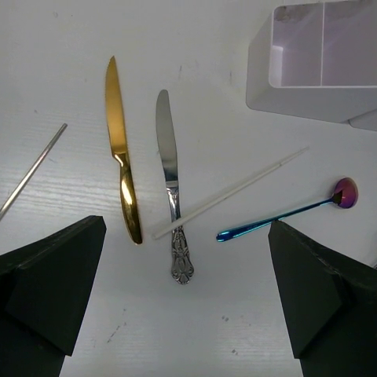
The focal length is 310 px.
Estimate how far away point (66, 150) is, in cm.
34.1
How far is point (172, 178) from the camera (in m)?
0.363
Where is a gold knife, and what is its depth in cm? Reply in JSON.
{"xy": [120, 149], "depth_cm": 35.1}
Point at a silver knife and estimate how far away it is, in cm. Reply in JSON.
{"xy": [168, 169], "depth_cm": 36.3}
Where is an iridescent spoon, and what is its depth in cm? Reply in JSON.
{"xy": [292, 212], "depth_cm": 39.1}
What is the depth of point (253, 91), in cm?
36.7
